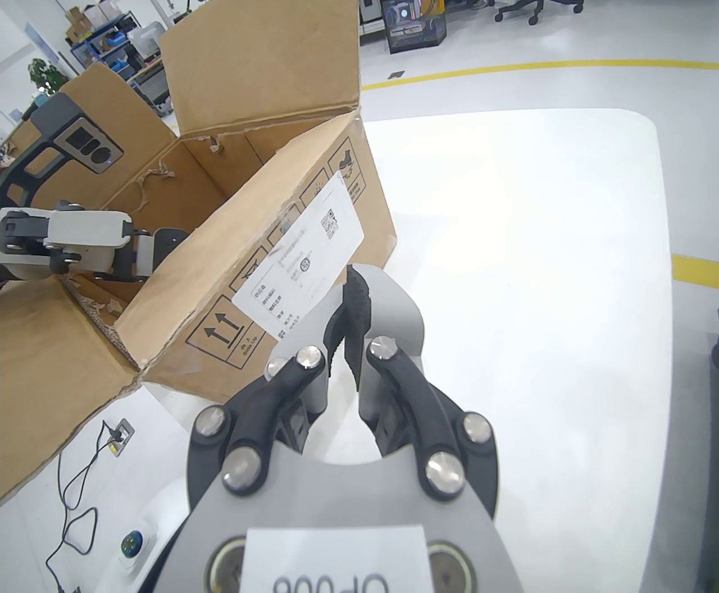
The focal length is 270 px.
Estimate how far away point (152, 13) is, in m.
3.812
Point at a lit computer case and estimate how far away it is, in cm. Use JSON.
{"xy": [413, 23], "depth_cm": 208.8}
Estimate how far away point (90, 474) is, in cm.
108.5
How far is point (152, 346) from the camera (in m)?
0.137
